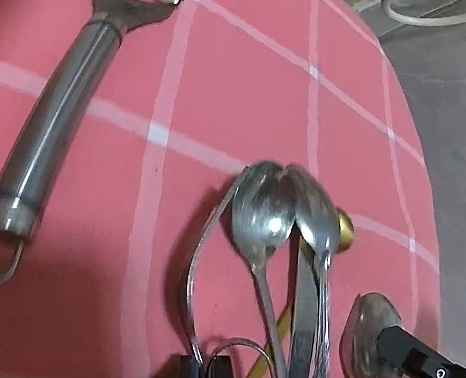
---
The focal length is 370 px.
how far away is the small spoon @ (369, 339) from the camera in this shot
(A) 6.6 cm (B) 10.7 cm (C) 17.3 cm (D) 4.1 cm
(C) 17.3 cm
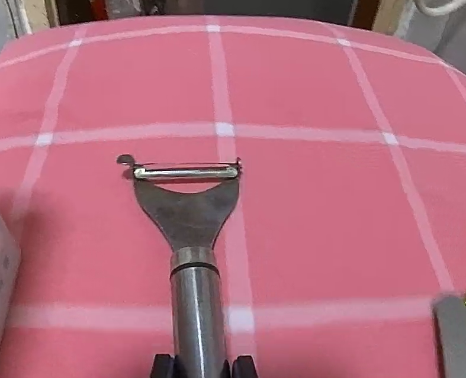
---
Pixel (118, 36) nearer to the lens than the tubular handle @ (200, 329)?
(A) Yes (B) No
(B) No
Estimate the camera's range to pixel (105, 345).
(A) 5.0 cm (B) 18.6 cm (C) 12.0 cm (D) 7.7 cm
(C) 12.0 cm
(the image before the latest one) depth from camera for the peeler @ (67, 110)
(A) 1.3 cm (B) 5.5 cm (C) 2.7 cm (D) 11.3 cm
(D) 11.3 cm
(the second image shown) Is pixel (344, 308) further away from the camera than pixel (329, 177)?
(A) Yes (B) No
(B) No
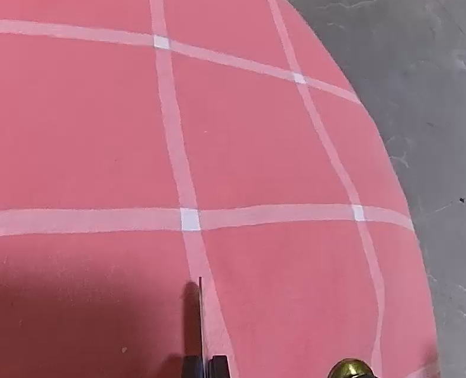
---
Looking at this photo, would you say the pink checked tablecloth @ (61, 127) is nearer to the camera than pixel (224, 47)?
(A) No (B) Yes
(B) Yes
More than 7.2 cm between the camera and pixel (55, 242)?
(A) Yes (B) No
(A) Yes
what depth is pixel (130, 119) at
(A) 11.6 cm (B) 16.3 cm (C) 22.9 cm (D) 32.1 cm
(B) 16.3 cm
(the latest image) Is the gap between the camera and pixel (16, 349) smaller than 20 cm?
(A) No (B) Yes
(B) Yes
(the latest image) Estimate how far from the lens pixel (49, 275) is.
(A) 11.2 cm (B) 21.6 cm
(A) 11.2 cm
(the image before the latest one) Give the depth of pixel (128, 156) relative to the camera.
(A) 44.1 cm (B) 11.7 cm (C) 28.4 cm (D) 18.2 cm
(D) 18.2 cm
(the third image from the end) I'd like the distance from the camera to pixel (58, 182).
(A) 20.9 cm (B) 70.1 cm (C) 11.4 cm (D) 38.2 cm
(C) 11.4 cm
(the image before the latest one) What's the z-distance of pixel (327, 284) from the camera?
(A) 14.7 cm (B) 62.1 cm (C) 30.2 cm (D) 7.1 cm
(A) 14.7 cm
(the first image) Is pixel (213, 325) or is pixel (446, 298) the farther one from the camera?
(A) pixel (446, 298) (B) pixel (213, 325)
(A) pixel (446, 298)
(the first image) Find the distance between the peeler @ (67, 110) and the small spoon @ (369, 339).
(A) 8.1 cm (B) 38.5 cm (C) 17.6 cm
(C) 17.6 cm
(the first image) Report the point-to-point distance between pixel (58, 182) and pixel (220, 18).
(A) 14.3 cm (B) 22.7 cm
(A) 14.3 cm
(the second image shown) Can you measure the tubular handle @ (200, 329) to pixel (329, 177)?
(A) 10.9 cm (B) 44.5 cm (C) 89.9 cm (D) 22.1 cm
(A) 10.9 cm
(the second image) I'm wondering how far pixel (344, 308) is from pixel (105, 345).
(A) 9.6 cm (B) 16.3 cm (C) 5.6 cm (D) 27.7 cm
(A) 9.6 cm
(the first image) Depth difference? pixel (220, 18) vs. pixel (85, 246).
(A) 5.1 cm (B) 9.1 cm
(B) 9.1 cm
